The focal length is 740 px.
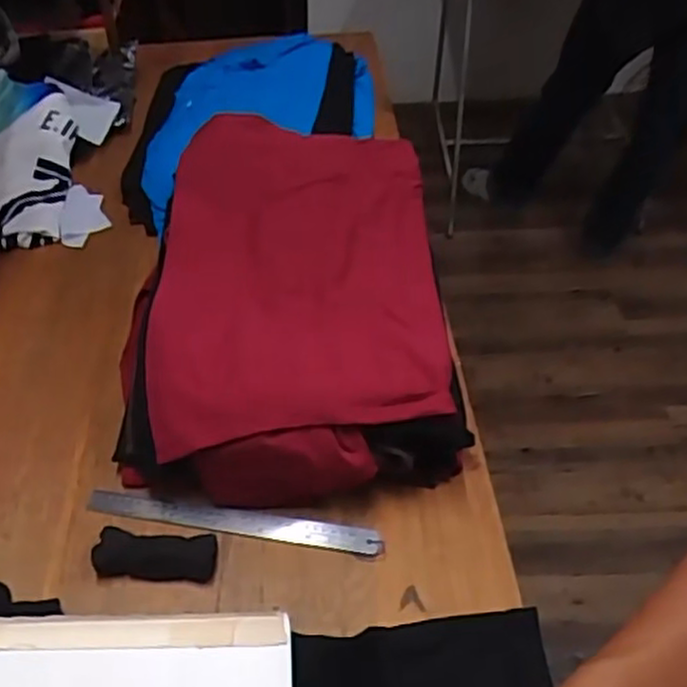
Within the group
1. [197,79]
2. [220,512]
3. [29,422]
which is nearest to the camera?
[220,512]

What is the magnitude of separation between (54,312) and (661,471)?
1.49 meters

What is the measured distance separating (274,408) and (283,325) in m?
0.15

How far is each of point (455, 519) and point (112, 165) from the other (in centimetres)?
87.2

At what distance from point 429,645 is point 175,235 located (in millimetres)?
539

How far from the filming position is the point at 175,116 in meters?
1.29

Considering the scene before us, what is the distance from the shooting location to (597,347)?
214.3 centimetres

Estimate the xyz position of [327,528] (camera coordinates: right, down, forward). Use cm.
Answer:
(-1.7, 20.0, 79.4)

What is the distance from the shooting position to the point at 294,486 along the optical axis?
2.508 feet

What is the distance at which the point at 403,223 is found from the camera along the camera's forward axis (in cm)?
105.9

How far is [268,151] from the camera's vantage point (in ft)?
3.31

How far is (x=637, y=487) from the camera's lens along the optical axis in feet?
5.92

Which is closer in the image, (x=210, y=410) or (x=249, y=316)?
(x=210, y=410)

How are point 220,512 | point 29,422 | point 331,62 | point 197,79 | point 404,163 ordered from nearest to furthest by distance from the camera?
point 220,512 → point 29,422 → point 404,163 → point 197,79 → point 331,62

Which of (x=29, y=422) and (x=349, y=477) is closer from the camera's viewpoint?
(x=349, y=477)

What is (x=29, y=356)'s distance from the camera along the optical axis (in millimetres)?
957

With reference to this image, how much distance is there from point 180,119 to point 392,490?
30.92 inches

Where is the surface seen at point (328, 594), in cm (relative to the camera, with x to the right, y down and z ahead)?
(-1.5, 25.7, 74.9)

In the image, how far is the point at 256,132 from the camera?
101.0 cm

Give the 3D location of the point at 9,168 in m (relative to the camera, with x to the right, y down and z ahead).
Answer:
(-0.550, -0.288, 1.190)

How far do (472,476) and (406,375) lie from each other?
14.4 centimetres

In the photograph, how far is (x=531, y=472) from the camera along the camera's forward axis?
178.5cm

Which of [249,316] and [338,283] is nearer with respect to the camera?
[249,316]
